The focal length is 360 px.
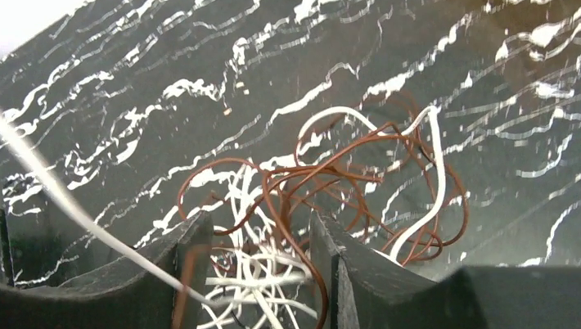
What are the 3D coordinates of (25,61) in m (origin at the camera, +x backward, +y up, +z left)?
(-0.437, 0.130, 0.336)

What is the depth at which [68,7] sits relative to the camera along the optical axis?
1.532 feet

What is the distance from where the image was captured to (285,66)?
12.27 inches

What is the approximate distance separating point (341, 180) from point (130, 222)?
17.3 cm

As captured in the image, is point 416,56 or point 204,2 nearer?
point 416,56

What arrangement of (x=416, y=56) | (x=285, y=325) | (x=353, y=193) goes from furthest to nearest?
1. (x=416, y=56)
2. (x=353, y=193)
3. (x=285, y=325)

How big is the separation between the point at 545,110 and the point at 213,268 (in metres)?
0.243

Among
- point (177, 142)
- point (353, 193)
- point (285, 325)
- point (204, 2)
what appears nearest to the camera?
point (285, 325)

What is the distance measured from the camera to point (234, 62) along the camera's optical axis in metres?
0.331

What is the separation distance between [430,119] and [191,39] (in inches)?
9.77

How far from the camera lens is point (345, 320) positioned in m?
0.075

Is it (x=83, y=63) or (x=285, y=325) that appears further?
(x=83, y=63)

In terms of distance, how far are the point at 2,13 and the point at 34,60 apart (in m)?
0.105

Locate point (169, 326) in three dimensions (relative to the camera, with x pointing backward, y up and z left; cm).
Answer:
(-8.6, -4.1, 3.0)

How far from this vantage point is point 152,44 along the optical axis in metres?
0.378

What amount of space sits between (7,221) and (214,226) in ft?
0.725

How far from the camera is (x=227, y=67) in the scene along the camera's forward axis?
0.331 meters

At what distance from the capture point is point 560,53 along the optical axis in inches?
9.81

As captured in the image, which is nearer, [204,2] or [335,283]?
[335,283]

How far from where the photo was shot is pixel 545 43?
25.6cm

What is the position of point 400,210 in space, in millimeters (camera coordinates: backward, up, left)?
(-229, -30, -70)

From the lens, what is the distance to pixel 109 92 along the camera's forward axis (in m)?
0.362

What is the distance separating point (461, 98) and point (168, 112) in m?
0.243
